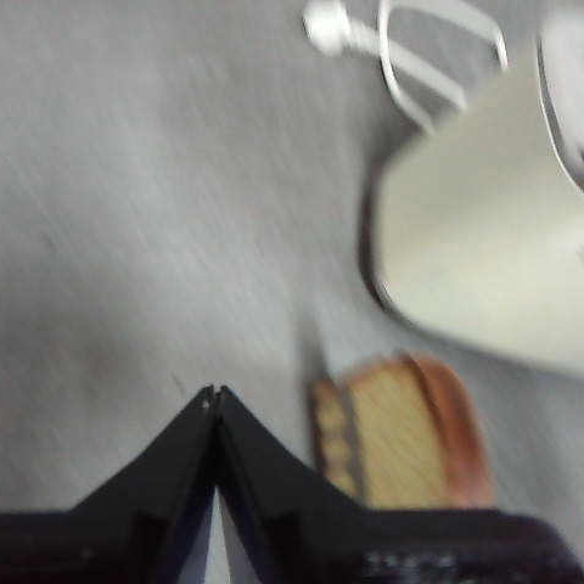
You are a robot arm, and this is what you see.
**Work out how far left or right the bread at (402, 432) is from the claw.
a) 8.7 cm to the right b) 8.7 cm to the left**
a

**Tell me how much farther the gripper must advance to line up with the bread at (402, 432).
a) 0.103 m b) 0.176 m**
a

